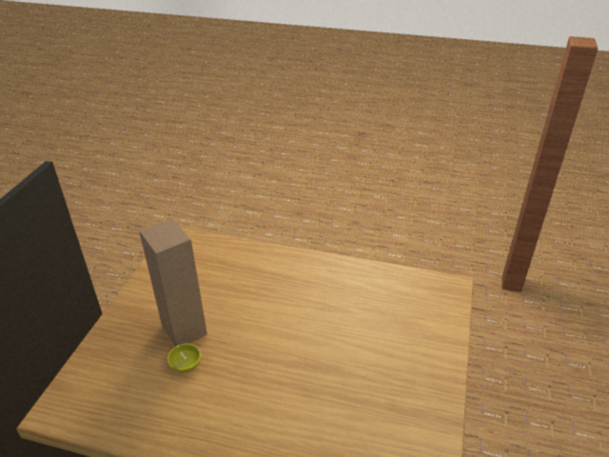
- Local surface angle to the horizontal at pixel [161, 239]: 0°
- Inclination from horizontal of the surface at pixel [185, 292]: 90°
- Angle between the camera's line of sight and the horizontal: 38°
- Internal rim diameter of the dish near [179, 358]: 6 cm
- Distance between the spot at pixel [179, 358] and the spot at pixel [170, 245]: 24 cm
